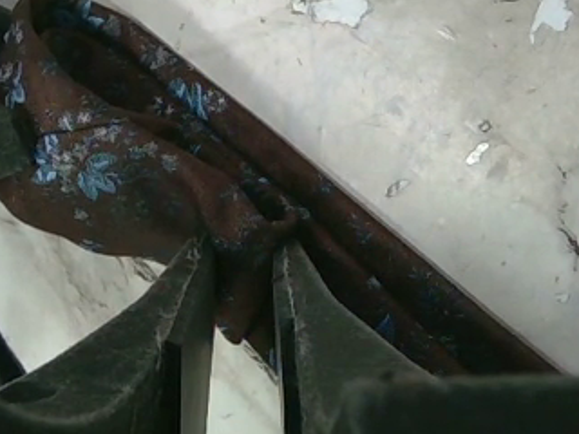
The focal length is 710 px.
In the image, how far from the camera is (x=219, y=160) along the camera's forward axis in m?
0.150

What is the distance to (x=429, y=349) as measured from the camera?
0.130 meters

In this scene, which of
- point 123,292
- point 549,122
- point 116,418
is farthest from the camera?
point 123,292

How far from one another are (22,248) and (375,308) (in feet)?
0.424

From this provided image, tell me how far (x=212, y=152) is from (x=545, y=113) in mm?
67

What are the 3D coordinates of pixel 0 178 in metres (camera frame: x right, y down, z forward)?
(-0.058, -0.008, 0.140)

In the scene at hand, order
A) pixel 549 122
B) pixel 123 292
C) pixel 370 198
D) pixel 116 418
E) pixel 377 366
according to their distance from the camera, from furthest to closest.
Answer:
pixel 123 292, pixel 370 198, pixel 549 122, pixel 377 366, pixel 116 418

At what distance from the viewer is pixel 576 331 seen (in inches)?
4.85

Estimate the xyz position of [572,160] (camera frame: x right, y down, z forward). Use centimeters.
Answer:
(4.8, -1.0, 11.9)

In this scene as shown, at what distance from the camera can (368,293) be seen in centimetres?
13.5

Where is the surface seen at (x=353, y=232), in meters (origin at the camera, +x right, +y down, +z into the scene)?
(0.013, 0.003, 0.141)

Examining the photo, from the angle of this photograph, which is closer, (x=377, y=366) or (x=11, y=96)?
(x=377, y=366)

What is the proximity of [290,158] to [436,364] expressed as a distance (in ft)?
0.165

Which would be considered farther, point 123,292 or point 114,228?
point 123,292

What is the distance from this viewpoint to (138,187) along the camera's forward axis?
0.138 m

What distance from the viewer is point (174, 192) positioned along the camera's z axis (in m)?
0.139

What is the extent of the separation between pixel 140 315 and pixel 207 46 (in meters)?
0.081

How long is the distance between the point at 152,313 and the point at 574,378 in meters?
0.076

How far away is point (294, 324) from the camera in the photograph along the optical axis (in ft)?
0.323

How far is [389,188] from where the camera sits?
0.461 ft

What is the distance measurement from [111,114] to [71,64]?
0.087 ft

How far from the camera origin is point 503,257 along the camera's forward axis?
0.423 ft

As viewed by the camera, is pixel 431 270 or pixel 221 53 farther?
pixel 221 53
